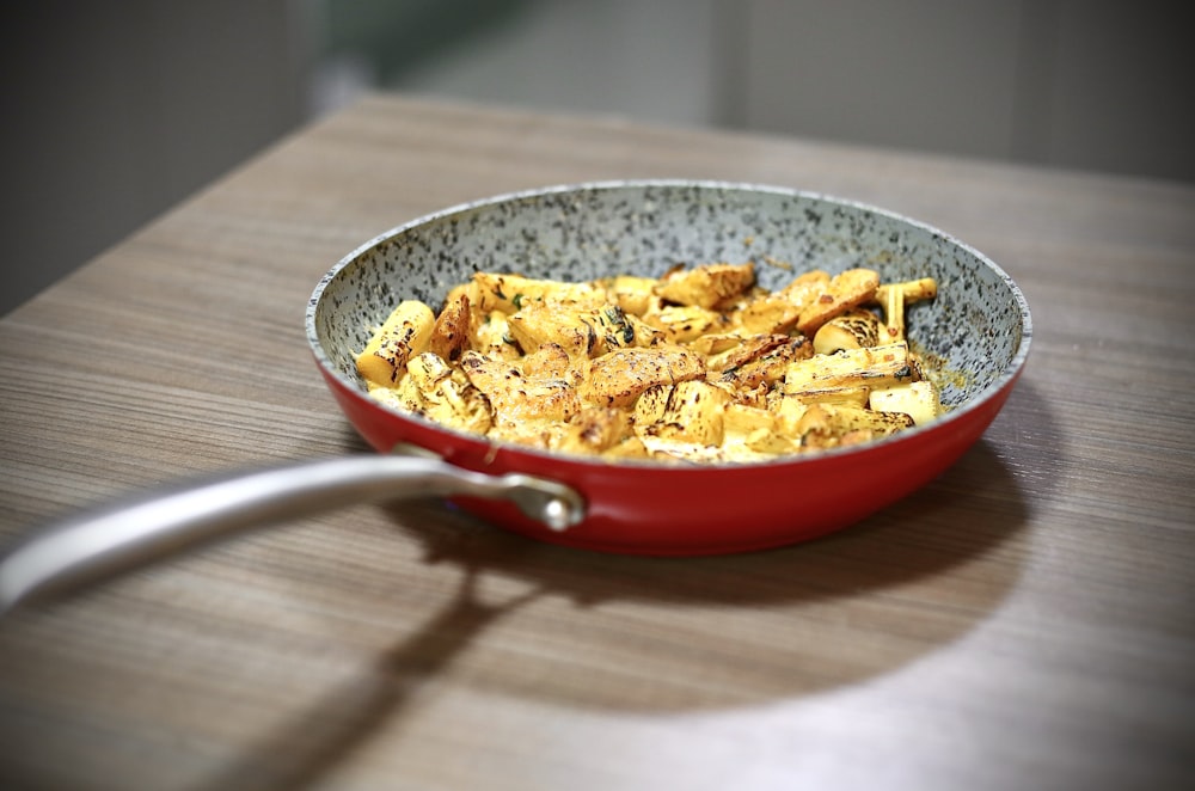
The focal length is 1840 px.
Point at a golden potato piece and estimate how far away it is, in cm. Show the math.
Location: (529, 292)
Edges: (477, 290), (605, 294)
Size in pixels = sqrt((605 - 477)^2 + (294 - 290)^2) = 128 px
Real size ≈ 5.0 cm
Distance = focal length * real size / size in pixels = 1840 * 5.0 / 128 = 71.9 cm
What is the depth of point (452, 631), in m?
0.575
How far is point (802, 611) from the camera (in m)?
0.585
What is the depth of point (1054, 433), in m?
0.691
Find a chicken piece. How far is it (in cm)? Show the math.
Location: (637, 373)
Edges: (578, 388), (700, 357)
Size in pixels = sqrt((700 - 578)^2 + (388 - 357)^2) = 126 px
Real size ≈ 4.4 cm
Distance = focal length * real size / size in pixels = 1840 * 4.4 / 126 = 64.3 cm
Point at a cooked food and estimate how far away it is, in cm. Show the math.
Location: (662, 363)
Edges: (356, 363), (920, 363)
Size in pixels = 920 - 356 = 564 px
Real size ≈ 20.3 cm
Distance = focal length * real size / size in pixels = 1840 * 20.3 / 564 = 66.2 cm
